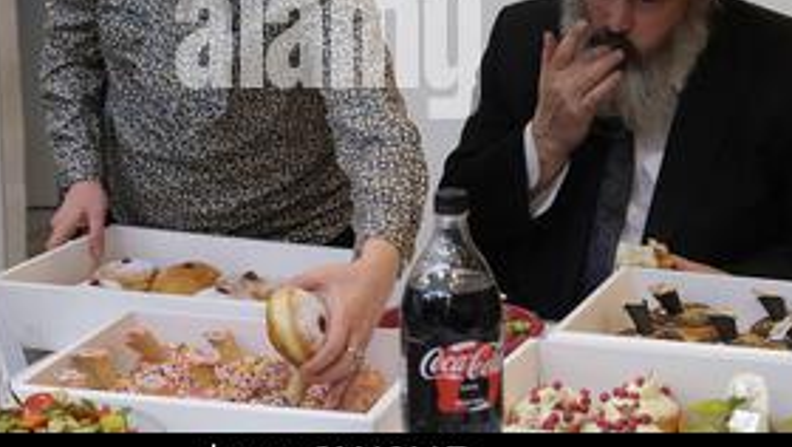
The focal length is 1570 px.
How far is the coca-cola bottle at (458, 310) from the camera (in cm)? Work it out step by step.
Endpoints: (452, 187), (452, 432)
True size ≈ 22.2 cm
Apparent size = 432 − 187 = 245 px
Depth = focal length × true size ÷ apparent size = 1570 × 22.2 ÷ 245 = 142.3 cm
